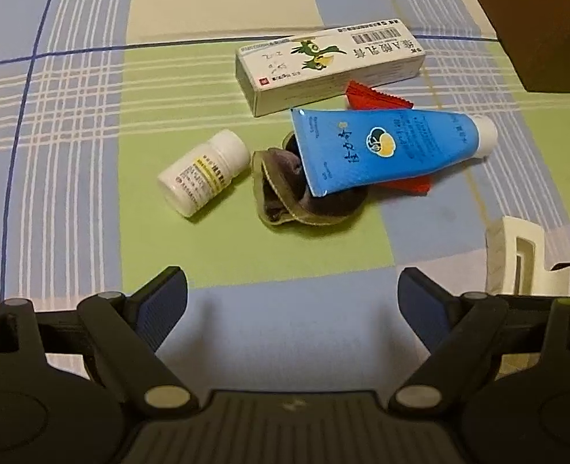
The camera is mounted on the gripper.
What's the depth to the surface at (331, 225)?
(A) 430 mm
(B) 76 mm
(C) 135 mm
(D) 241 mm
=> (D)
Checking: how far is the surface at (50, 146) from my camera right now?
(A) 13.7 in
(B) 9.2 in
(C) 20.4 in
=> (B)
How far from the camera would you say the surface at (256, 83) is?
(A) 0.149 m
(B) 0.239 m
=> (B)
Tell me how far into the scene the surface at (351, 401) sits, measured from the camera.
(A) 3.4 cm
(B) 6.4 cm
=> (B)
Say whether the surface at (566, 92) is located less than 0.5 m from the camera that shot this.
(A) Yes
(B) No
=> (A)
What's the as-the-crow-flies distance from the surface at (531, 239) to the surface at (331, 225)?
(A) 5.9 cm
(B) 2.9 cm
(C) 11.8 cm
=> (C)
